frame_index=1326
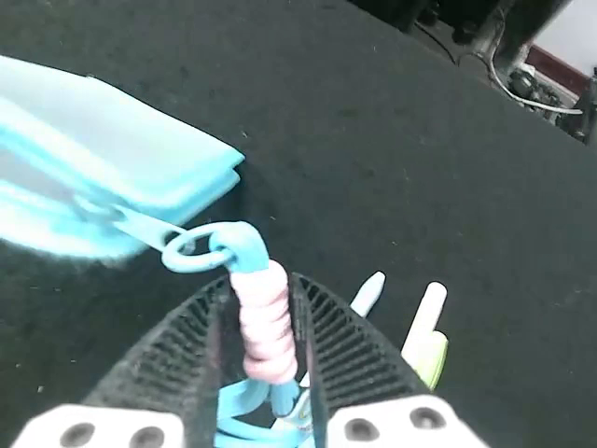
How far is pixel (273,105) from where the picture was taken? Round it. 13 inches.
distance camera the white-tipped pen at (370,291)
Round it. 11 inches.
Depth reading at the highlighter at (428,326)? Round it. 11 inches.
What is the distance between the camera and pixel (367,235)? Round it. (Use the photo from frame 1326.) 12 inches.
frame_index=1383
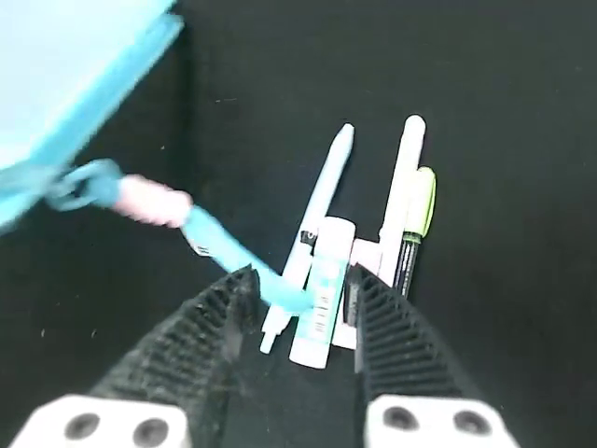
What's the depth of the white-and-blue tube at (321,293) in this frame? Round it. 9 inches.
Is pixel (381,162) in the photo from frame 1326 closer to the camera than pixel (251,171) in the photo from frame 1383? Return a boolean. False
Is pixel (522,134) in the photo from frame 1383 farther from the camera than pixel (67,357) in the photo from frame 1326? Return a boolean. True
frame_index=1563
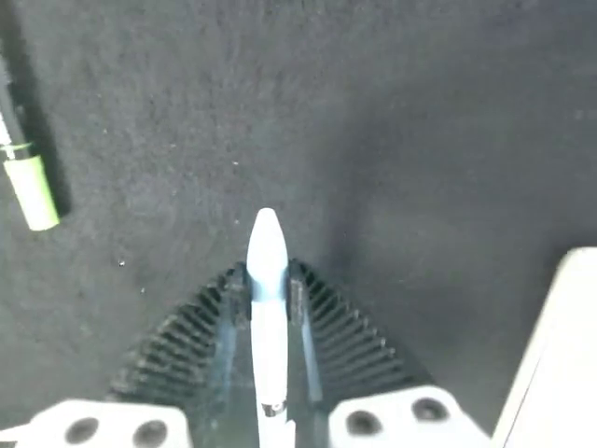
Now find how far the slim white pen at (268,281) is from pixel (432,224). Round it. 3 inches.
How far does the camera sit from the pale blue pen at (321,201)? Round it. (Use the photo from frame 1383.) 10 inches.
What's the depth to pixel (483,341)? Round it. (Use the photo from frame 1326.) 11 inches.
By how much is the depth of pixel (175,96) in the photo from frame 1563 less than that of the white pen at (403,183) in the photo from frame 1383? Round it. 5 inches.
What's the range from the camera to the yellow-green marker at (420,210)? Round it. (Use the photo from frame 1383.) 10 inches.
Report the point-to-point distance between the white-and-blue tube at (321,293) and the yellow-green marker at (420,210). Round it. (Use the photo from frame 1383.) 3 inches.
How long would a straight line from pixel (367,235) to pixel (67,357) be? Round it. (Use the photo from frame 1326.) 8 inches.
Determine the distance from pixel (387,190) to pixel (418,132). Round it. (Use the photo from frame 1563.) 1 inch.
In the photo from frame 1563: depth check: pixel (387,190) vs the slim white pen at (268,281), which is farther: Pixel (387,190).
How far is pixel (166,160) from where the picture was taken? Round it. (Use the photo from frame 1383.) 10 inches.
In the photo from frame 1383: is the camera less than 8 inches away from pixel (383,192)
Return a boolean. False
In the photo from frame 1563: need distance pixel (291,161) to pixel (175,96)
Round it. 2 inches.
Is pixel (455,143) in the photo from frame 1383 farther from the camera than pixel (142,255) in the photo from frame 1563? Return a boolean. True
